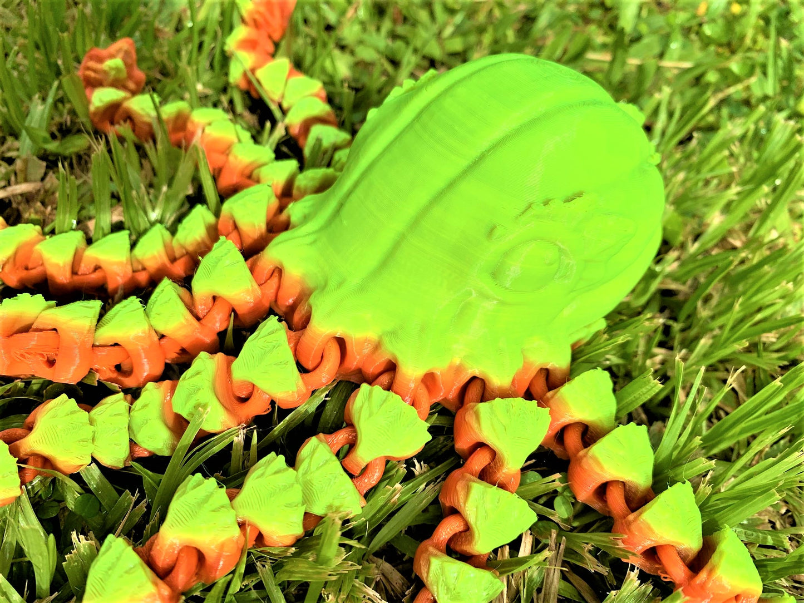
Would you say the smooth green dome located at (482, 218) is wider than 0.04 m? Yes
Find the distance between the molded eye detail located at (532, 266) and the camera. (Unit: metres) 0.149
What is the real-world size of the molded eye detail located at (532, 266) at its longest, in metres? 0.015
